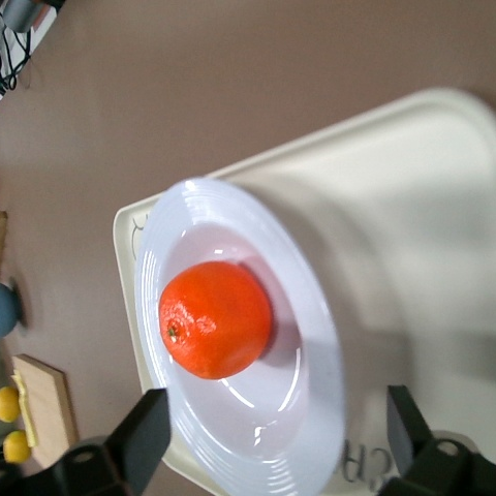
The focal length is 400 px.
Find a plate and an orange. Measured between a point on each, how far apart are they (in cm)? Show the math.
Plate: pixel (262, 428), depth ≈ 29.9 cm
Orange: pixel (214, 307), depth ≈ 24.7 cm
Difference in the image plane ≈ 10.1 cm
Depth difference = 29.9 - 24.7 = 5.2 cm
Distance = √(difference in the image plane² + depth difference²) = √(10.1² + 5.2²) = 11.4 cm
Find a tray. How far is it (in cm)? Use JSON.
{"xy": [396, 198], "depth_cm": 20.3}
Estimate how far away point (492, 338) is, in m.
0.18
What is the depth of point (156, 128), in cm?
35.3
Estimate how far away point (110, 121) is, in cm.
41.3
